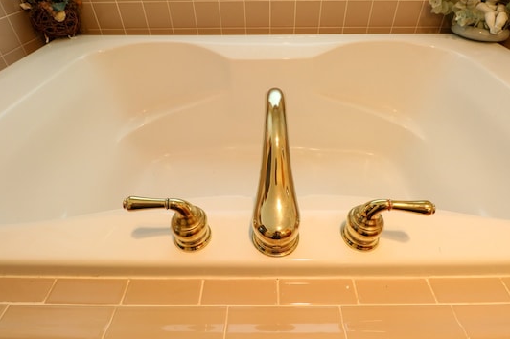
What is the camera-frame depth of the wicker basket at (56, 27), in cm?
103.9
